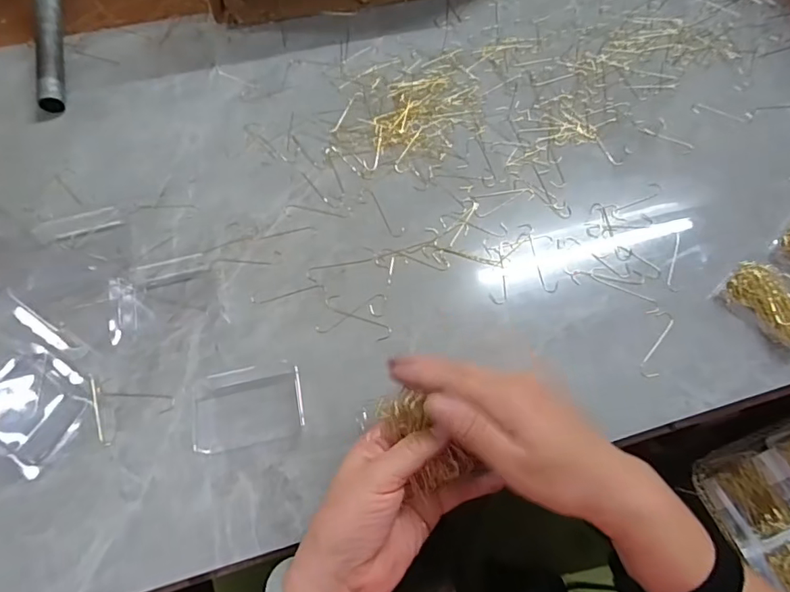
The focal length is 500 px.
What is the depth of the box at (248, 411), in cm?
37.8
